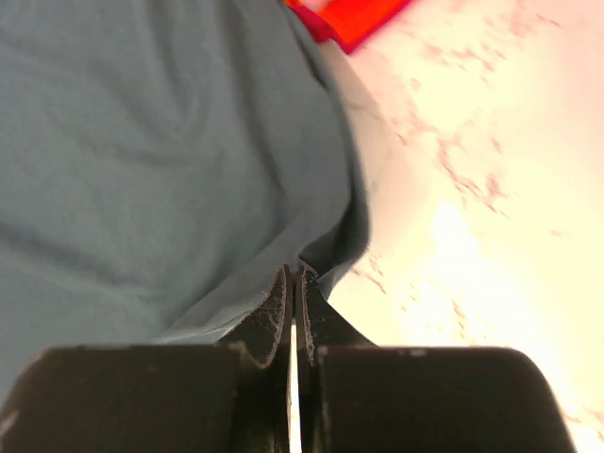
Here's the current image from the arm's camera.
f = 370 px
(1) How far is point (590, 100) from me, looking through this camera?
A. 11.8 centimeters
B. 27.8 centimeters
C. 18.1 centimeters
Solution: C. 18.1 centimeters
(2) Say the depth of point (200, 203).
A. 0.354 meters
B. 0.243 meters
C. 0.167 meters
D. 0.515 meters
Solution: B. 0.243 meters
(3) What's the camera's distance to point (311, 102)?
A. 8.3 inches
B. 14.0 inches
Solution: A. 8.3 inches
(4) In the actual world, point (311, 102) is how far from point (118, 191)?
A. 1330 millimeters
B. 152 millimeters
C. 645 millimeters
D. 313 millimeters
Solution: B. 152 millimeters
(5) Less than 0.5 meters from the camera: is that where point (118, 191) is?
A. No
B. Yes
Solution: B. Yes
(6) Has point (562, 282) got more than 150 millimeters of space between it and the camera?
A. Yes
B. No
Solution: A. Yes
